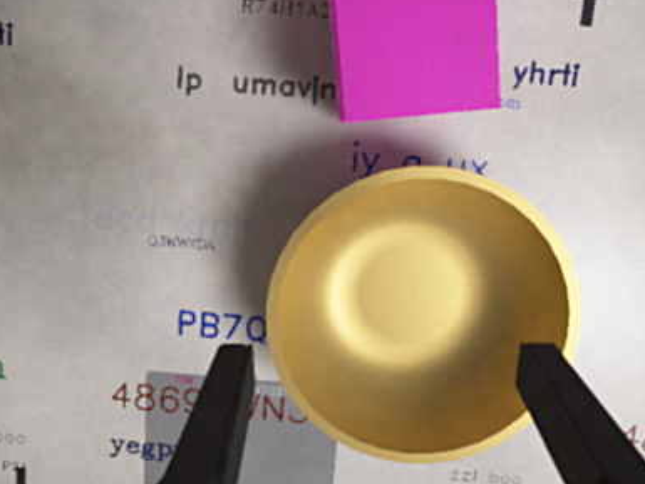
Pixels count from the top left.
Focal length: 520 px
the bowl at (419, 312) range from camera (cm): 16.1
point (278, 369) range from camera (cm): 14.4
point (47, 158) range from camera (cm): 15.4
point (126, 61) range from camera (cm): 14.6
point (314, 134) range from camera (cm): 15.2
